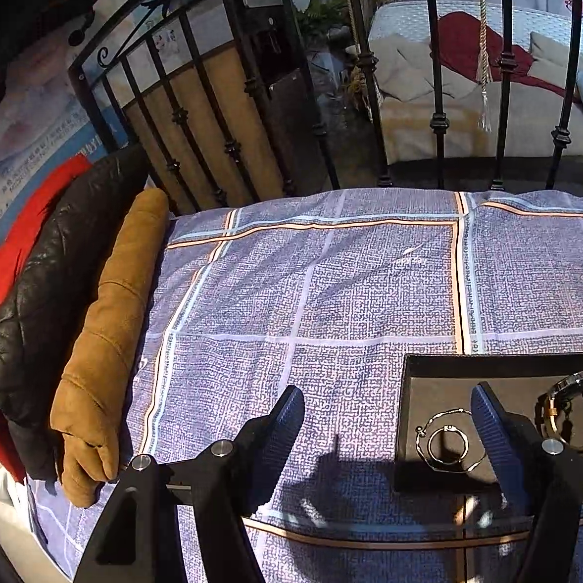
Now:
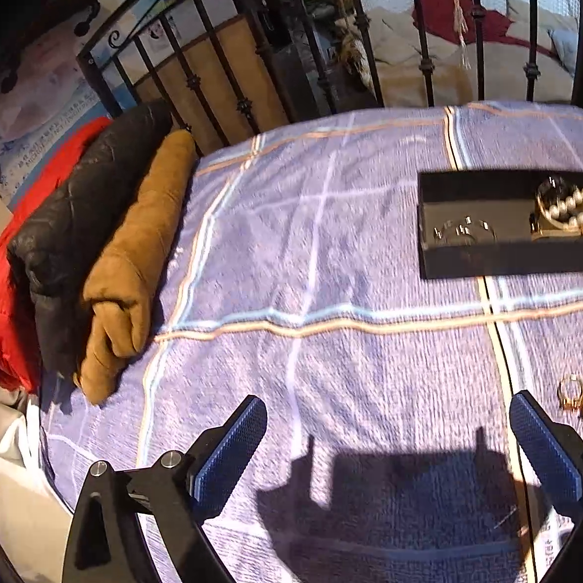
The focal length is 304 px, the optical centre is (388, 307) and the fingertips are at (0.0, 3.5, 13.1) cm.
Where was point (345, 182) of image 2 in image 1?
[319, 321]
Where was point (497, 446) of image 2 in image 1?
out of view
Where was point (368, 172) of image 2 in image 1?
[349, 310]
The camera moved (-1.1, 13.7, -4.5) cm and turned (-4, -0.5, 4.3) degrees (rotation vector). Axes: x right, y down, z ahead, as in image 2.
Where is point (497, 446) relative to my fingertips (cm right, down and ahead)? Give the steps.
Same point in image 1: out of view, so can't triangulate
Estimated depth ≈ 16.2 cm
Right of the camera ≈ 6.6 cm
Down from the camera ≈ 8.4 cm
Offset = (right, down, depth) - fingertips = (6.6, 8.4, 16.2) - (0.0, 3.5, 13.1) = (6.6, 4.9, 3.1) cm
Between the fingers? no
